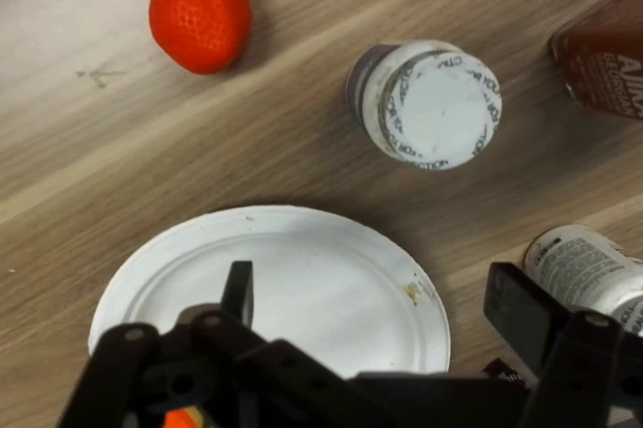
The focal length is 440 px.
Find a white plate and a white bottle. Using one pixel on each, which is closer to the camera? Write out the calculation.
White plate: at (317, 285), depth ≈ 26.7 cm
White bottle: at (584, 273), depth ≈ 21.7 cm
Compare the depths: 21.7 < 26.7
Closer to the camera: white bottle
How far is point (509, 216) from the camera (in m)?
0.253
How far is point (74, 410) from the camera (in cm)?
8.4
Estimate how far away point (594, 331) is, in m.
0.110
